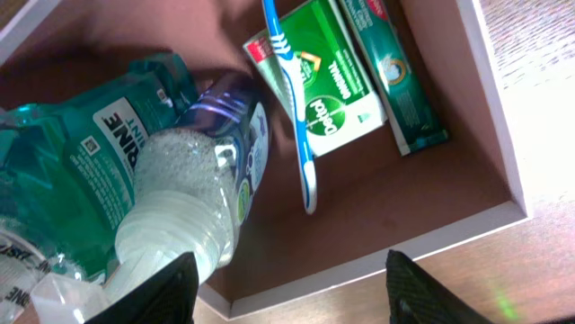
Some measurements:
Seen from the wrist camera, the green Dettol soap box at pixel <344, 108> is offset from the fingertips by 3.6 centimetres right.
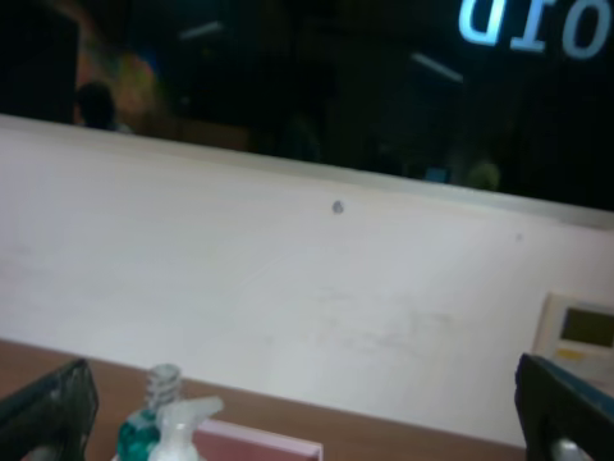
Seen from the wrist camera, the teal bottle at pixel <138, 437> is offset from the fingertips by 14.3 centimetres left.
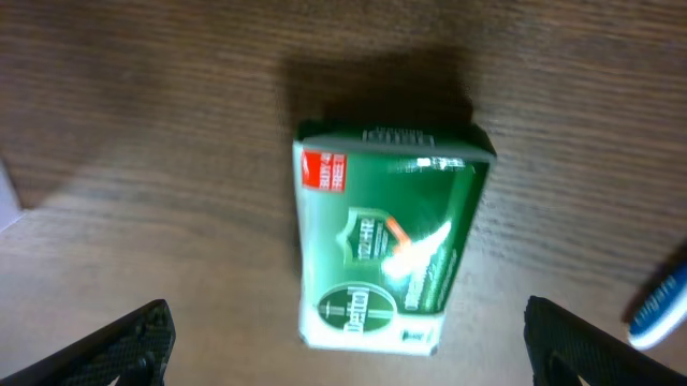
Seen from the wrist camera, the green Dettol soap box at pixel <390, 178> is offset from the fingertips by 1.4 centimetres right.
